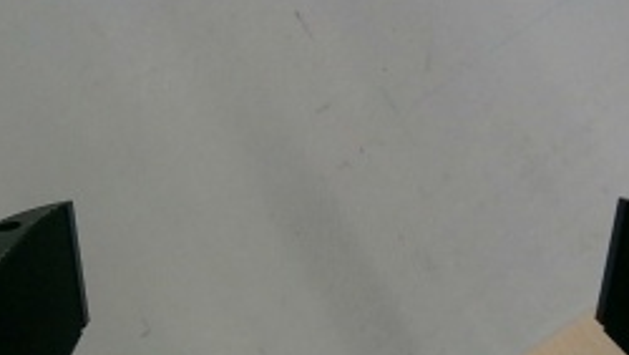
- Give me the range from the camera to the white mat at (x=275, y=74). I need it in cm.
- 25.0 cm.
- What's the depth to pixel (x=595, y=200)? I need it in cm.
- Estimated at 25.7 cm.
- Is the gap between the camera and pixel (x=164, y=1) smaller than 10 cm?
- Nope
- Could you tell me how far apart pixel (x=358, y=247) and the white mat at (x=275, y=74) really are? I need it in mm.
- Best guess: 88 mm.
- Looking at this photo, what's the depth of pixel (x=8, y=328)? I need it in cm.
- Its depth is about 7.3 cm.
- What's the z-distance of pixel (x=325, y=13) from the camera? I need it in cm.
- About 25.3 cm.
